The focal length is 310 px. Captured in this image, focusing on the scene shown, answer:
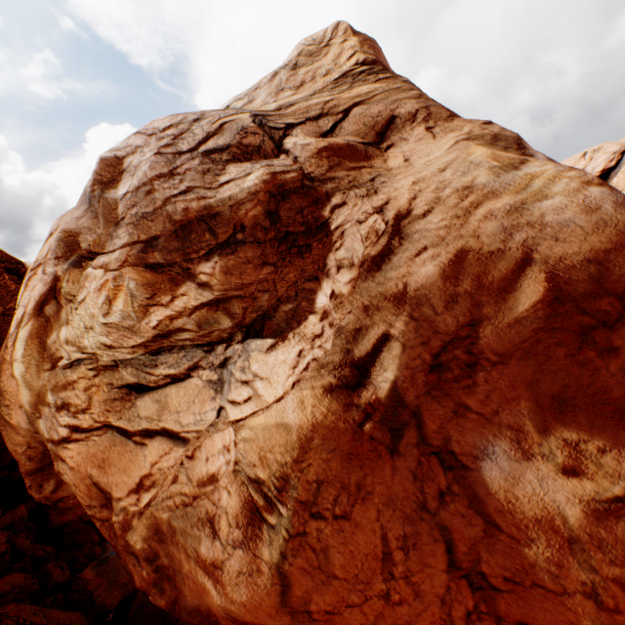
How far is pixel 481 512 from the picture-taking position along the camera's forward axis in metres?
6.79

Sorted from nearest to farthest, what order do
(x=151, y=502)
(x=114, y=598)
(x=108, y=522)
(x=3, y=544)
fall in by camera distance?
(x=151, y=502)
(x=108, y=522)
(x=3, y=544)
(x=114, y=598)

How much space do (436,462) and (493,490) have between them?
4.08ft

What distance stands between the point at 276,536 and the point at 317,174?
10.1 metres

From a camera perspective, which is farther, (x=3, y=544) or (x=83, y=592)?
(x=83, y=592)

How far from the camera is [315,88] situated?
15367 millimetres

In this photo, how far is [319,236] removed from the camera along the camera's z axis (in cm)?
945

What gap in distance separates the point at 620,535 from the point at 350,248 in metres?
8.23

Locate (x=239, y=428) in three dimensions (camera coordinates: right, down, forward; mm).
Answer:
(-1769, 2814, 7598)

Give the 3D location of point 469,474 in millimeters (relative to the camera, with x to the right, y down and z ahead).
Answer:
(3495, 3604, 6969)

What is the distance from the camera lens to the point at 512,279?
6969 mm

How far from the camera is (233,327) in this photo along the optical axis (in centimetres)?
985

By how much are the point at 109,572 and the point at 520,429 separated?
35.1 metres

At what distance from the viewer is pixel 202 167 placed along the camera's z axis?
11250 mm

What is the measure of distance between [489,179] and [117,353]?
12180 millimetres

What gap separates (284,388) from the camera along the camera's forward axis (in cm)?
781

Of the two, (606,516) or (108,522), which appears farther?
(108,522)

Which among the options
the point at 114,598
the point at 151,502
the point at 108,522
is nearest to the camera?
the point at 151,502

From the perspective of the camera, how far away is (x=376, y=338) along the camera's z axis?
7953 mm

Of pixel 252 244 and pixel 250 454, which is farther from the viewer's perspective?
pixel 252 244

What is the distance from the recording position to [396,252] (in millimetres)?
8125

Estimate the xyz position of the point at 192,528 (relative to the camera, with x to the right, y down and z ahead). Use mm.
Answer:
(-2967, 5364, 7750)

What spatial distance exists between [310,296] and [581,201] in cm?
680
